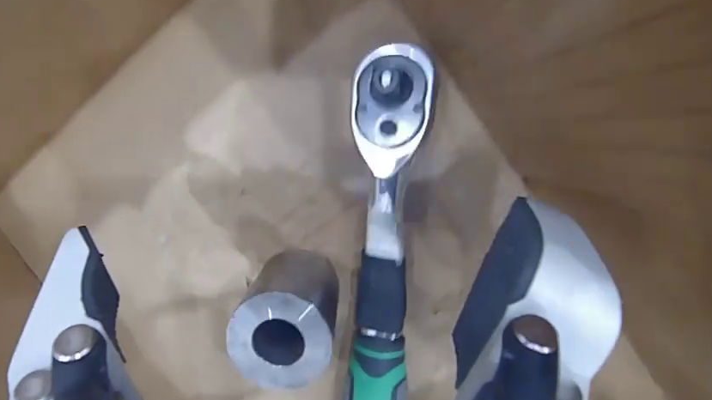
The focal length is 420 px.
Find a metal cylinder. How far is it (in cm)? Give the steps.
Location: (282, 326)
Edges: (233, 313), (334, 324)
Span in pixels = √((334 - 233)² + (324 - 313)²) = 102 px
Real span ≈ 3.5 cm
Depth = focal length × real span / span in pixels = 420 × 3.5 / 102 = 14.4 cm
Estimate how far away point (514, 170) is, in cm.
16.5
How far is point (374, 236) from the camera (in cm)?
16.0
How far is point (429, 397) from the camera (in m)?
0.192
